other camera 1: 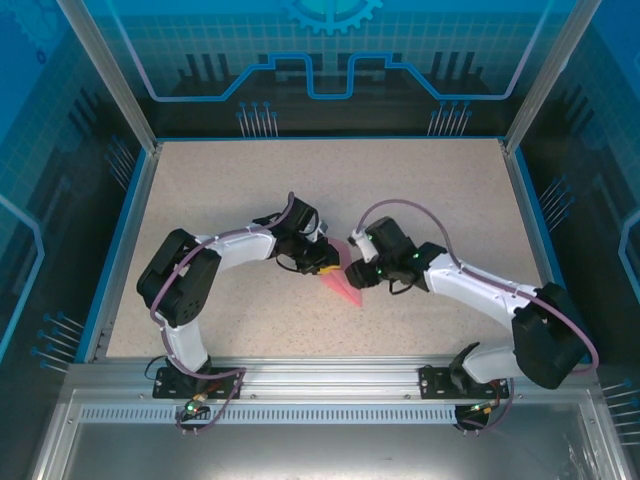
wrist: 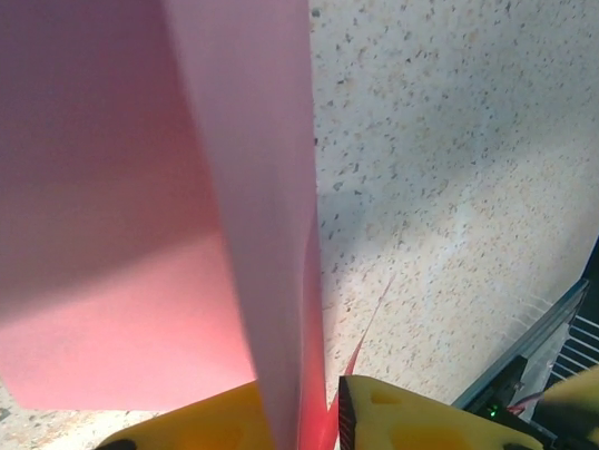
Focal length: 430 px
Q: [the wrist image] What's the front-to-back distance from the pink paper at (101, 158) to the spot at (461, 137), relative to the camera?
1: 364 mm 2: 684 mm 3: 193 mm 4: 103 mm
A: 4: 103 mm
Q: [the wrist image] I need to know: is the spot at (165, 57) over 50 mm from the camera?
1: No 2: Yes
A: 2: Yes
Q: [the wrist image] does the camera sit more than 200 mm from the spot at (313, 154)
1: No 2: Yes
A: 1: No
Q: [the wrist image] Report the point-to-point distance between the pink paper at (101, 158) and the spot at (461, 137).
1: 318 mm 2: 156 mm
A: 2: 156 mm
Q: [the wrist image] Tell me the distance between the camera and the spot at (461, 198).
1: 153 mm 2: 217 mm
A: 2: 217 mm
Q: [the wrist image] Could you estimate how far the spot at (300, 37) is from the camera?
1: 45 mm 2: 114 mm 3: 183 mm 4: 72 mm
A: 2: 114 mm
